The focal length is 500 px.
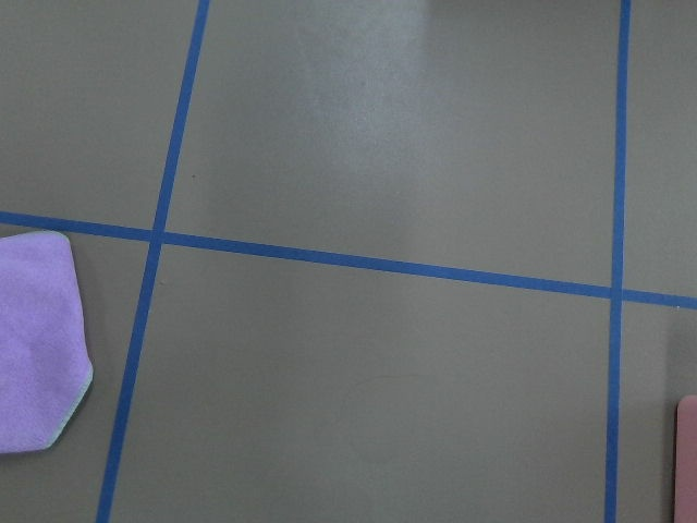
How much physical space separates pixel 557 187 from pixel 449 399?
212mm

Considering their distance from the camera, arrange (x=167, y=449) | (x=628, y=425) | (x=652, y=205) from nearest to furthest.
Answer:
(x=167, y=449), (x=628, y=425), (x=652, y=205)

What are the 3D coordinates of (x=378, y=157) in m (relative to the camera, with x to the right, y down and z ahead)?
(0.026, -0.092, 0.450)

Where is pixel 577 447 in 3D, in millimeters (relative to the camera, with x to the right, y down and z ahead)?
(190, 156, 419)

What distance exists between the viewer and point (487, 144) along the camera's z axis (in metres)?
0.458

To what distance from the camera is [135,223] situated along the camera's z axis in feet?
1.400

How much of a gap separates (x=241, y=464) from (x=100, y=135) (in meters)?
0.303

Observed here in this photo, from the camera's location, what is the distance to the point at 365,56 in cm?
46.5

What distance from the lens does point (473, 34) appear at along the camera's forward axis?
47.6 centimetres

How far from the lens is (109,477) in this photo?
0.392 metres

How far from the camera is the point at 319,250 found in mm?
433

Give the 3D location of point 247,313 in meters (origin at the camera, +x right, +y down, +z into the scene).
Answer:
(-0.085, 0.045, 0.420)

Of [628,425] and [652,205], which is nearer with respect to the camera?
[628,425]

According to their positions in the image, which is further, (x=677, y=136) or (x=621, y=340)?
(x=677, y=136)

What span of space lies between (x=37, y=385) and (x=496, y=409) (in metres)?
0.363

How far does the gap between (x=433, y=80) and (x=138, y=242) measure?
0.300 meters

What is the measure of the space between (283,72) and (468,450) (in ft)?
1.200

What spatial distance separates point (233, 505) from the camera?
0.395 metres

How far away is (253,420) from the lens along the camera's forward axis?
407 mm

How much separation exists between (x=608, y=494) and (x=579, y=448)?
4.3cm

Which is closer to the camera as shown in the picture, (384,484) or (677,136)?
(384,484)

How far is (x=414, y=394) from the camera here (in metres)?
0.418

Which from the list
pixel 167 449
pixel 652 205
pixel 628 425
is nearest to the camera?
pixel 167 449
